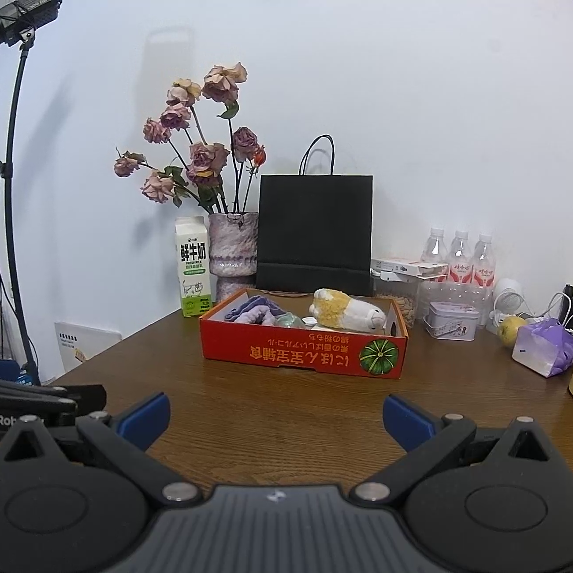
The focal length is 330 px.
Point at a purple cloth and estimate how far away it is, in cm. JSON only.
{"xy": [255, 301], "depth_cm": 57.0}
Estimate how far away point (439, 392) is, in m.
0.437
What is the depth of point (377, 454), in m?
0.322
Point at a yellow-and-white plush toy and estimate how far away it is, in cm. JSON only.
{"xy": [334, 309], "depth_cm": 50.9}
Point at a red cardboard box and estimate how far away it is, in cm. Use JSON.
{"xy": [321, 351], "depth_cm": 49.0}
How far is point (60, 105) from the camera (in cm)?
88.1
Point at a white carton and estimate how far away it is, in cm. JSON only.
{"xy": [192, 235], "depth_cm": 71.8}
